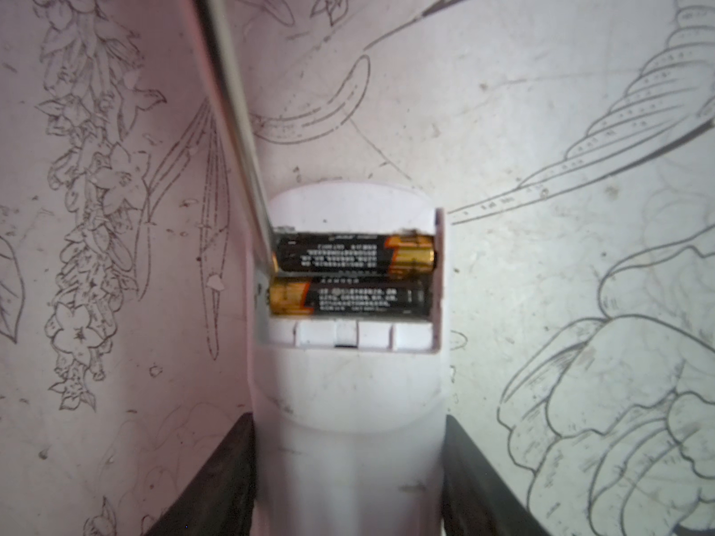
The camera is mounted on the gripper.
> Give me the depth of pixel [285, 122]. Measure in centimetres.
9.5 cm
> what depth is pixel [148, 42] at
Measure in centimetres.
9.5 cm
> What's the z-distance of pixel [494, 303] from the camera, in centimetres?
9.6 cm
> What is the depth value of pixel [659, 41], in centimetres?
8.8 cm
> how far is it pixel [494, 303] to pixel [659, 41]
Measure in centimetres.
8.3 cm
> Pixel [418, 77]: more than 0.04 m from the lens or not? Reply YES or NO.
YES
